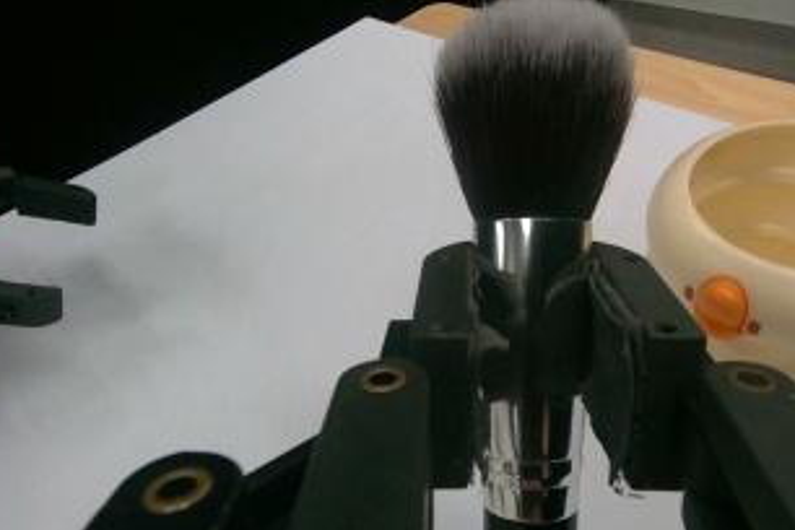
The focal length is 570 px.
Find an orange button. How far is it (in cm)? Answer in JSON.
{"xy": [718, 307], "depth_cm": 17.8}
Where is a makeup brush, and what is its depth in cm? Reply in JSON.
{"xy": [531, 216], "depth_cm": 9.3}
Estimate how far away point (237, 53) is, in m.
1.069
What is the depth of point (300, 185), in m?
0.415
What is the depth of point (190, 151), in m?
0.471
